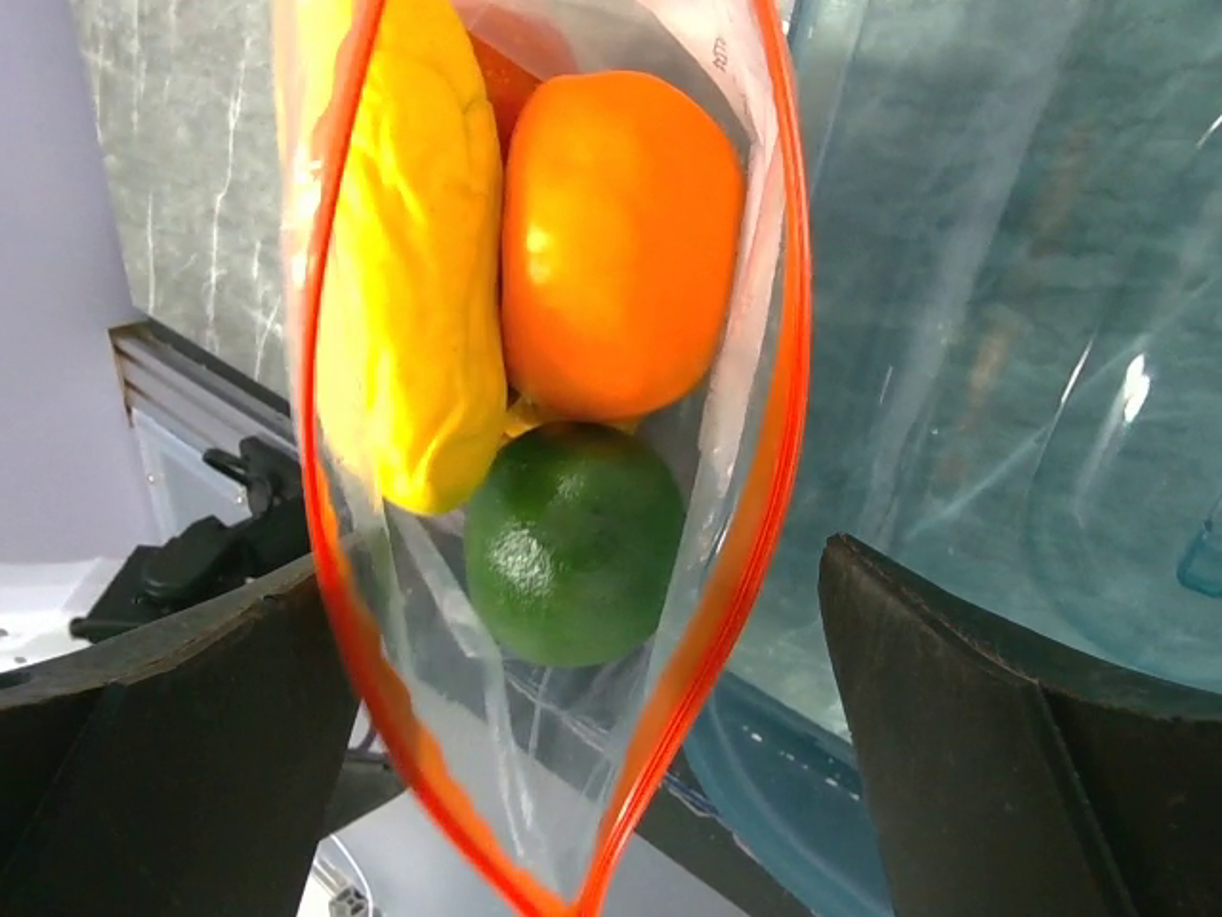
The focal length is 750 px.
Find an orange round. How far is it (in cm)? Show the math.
Position in the image: (625, 186)
Edges: (610, 420), (631, 73)
Apparent size = √((631 - 610)² + (420 - 73)²) = 348 px
Actual size ≈ 7.9 cm
Distance from the camera = focal length · actual size / apparent size = 750 · 7.9 / 348 = 17.0 cm
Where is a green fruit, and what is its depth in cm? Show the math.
Position in the image: (575, 514)
Edges: (573, 425), (573, 665)
Apparent size = 665 - 425 = 240 px
Actual size ≈ 6.6 cm
Distance from the camera = focal length · actual size / apparent size = 750 · 6.6 / 240 = 20.6 cm
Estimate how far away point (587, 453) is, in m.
0.194
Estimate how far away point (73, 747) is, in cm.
6.6
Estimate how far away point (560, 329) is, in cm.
16.9
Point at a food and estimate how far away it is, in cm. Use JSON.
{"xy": [409, 329], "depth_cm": 15.1}
